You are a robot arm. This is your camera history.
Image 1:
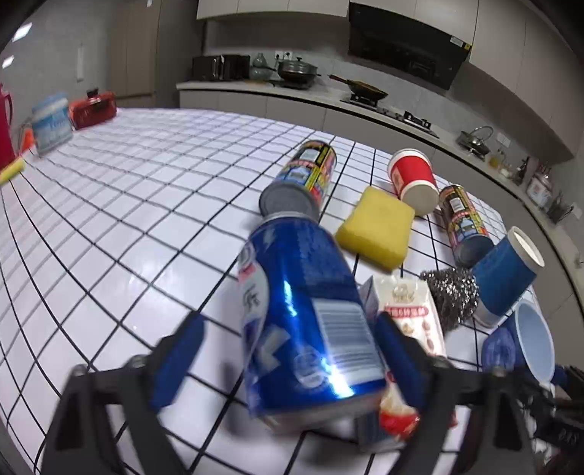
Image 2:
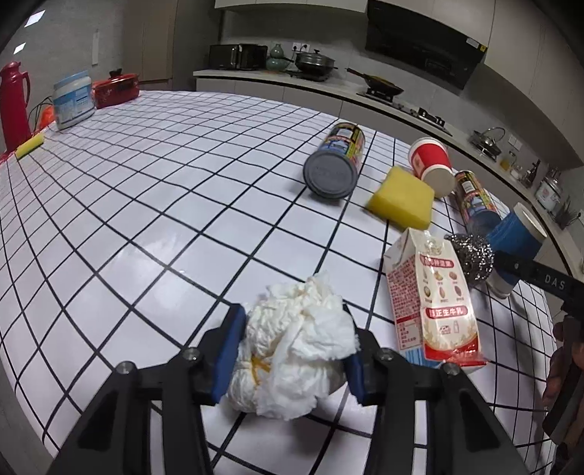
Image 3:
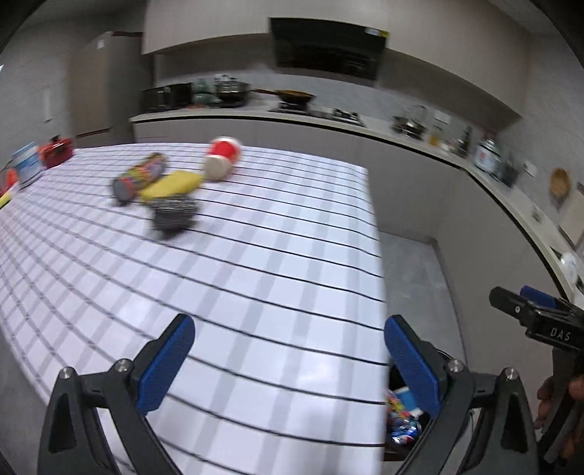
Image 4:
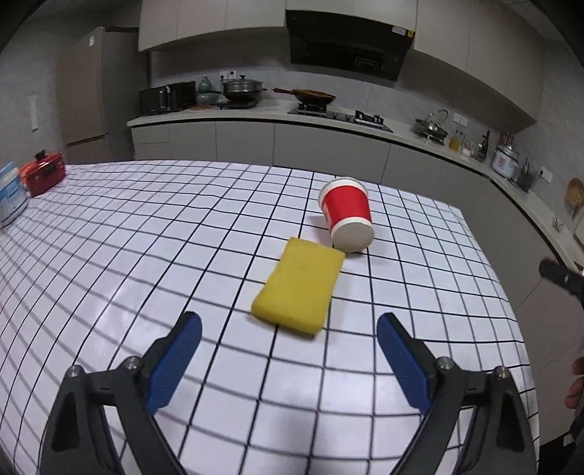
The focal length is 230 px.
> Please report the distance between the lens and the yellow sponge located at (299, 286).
Relative to the camera, the yellow sponge located at (299, 286) sits at a depth of 213mm.
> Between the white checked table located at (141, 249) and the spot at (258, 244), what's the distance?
The spot at (258, 244) lies at a distance from the white checked table located at (141, 249) of about 160mm.
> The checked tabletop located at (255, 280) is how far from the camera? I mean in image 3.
The checked tabletop located at (255, 280) is at a depth of 240mm.
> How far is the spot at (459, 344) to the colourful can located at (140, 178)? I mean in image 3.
The distance from the spot at (459, 344) to the colourful can located at (140, 178) is 1710mm.
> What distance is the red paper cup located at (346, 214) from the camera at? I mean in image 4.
The depth of the red paper cup located at (346, 214) is 268mm.
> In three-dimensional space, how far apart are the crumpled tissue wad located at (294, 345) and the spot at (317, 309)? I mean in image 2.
The straight-line distance between the crumpled tissue wad located at (294, 345) and the spot at (317, 309) is 19mm.
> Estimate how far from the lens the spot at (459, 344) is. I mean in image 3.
The distance between the camera and the spot at (459, 344) comes out to 1078mm.
